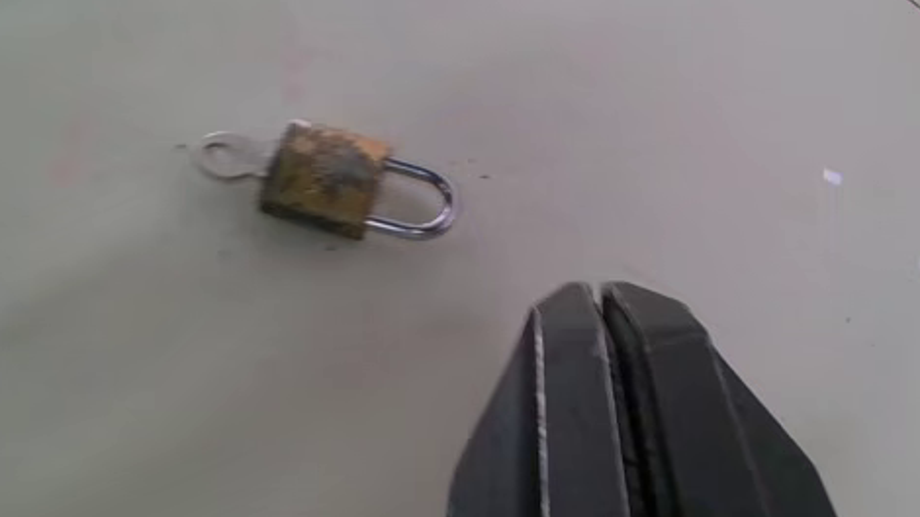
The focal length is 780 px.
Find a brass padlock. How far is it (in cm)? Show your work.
Pixel: (323, 173)
Edge pixels: (202, 141), (456, 215)
Size in the image = √((456 - 202)² + (215 - 141)²) = 265 px
Physical size ≈ 5.1 cm
Distance = focal length · physical size / size in the image = 780 · 5.1 / 265 = 15.0 cm
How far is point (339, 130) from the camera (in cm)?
15.4
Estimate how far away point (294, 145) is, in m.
0.148
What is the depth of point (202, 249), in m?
0.139
